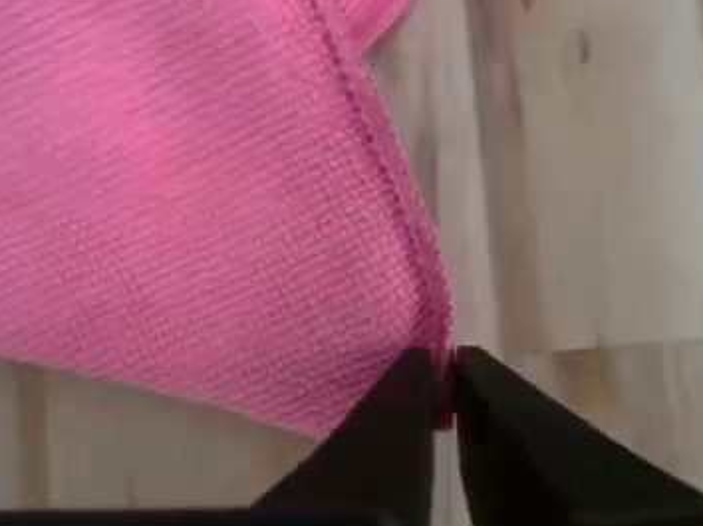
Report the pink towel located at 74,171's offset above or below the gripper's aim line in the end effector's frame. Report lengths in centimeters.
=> For the arm to point straight at the pink towel located at 74,171, its up/down shift in the gripper frame is 3.1 cm up.
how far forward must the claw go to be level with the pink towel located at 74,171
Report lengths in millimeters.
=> Close to 16 mm.
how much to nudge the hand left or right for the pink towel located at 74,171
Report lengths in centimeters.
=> Roughly 6.6 cm to the left for the pink towel located at 74,171.
